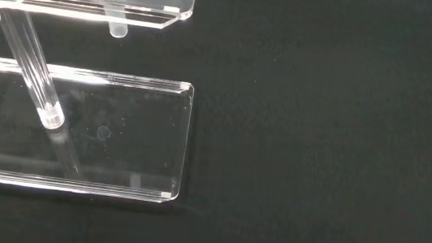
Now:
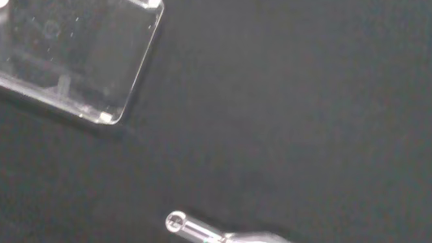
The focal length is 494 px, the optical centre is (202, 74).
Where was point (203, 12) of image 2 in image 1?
[229, 82]
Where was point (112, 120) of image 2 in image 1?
[172, 196]
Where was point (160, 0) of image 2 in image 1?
[189, 83]
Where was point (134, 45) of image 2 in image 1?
[176, 126]
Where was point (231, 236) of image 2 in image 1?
out of view
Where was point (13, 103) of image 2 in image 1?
[86, 204]
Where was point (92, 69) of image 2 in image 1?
[145, 157]
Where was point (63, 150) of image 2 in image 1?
[137, 234]
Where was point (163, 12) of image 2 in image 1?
[194, 92]
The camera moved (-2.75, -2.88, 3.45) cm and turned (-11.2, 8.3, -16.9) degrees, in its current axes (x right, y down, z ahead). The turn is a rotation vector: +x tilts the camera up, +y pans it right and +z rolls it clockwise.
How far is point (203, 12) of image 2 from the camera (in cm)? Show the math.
Same point in image 1: (229, 82)
Lens distortion: small
Without the rotation = (229, 82) rotated by (11.2, -8.3, 16.9) degrees = (169, -17)
Parallax in x = 169 - 203 = -34 px
Pixels from centre = 169 - 202 = -33 px
Depth = (focal length · move right - pixels from centre · move ahead) / parallax = (494 · (-2.75) - (-33) · 3.45) / (-34) = (-1358.5 - (-113.85)) / (-34) = -1244.65 / (-34) = 36.6 cm
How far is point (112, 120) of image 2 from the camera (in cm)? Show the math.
Same point in image 1: (172, 196)
Lens distortion: small
Without the rotation = (172, 196) rotated by (11.2, -8.3, 16.9) degrees = (81, 76)
Parallax in y = 76 - 120 = -44 px
Pixels from centre = 76 - 74 = 2 px
Depth = (focal length · move down - pixels from centre · move ahead) / parallax = (494 · (-2.88) - 2 · 3.45) / (-44) = (-1422.72 - 6.9) / (-44) = -1429.62 / (-44) = 32.5 cm
